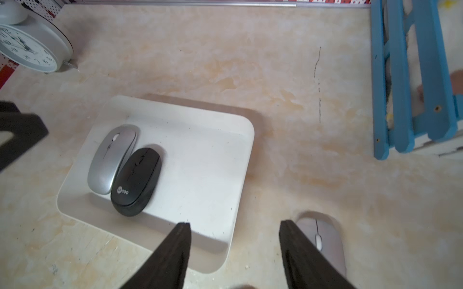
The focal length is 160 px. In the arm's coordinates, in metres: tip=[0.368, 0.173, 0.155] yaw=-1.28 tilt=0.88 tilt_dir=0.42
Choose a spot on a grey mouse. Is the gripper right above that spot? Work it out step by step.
Grey mouse: pixel (322, 234)
Going straight down, the gripper lands at: (248, 225)
Error right in the picture ~ 0.089 m
Error up in the picture ~ -0.008 m
Picture right, in the arm's axes = (cos(yaw), sin(yaw)) = (cos(-1.28), sin(-1.28)) = (0.287, -0.958)
Picture up, in the arm's axes = (-sin(yaw), cos(yaw)) = (0.958, 0.287)
Move = error right * picture right + error up * picture up = 0.089 * (0.287, -0.958) + (-0.008) * (0.958, 0.287) = (0.018, -0.088) m
Goal = tip + move = (0.368, 0.173) + (0.018, -0.088) = (0.386, 0.085) m
Distance to move = sqrt(0.018**2 + (-0.088)**2) = 0.090 m
Lined up (within 0.02 m)? 0.090 >= 0.02, so no
